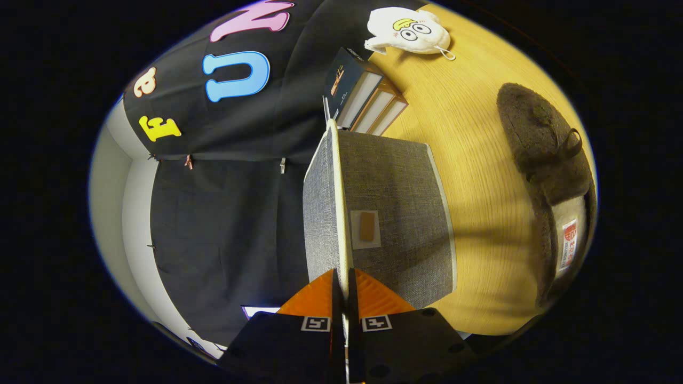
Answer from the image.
Along the viewing direction, how far away is point 251,190? A rough figure will do. Reply in plain English.
Along the camera's viewing axis, point 251,190 is 1.00 metres out.
Point 233,99 to point 251,190, how far? A rough figure will do. Reply in plain English.
Point 251,190 lies at a distance from point 233,99 of about 0.66 metres.
Guess how far point 265,91 is from the lens. A rough figure will do. Reply in plain English.
Along the camera's viewing axis, point 265,91 is 0.57 metres out.
What is the distance between the camera and point 327,105? A rough figure will do. Reply in plain English.
The camera sees point 327,105 at a depth of 0.38 metres.
Estimate the distance between the camera and point 294,240. A rough figure will do. Reply in plain English.
The z-distance from the camera to point 294,240 is 1.02 metres.
Estimate, in the real 3D scene, the distance from point 283,215 to point 294,240. A rough figure will do. Reply in plain English.
A string stretched from point 283,215 to point 294,240 would measure 0.19 metres.
closer one? point 233,99 / point 236,221
Reply in plain English.
Between point 233,99 and point 236,221, the lens is nearest to point 233,99.
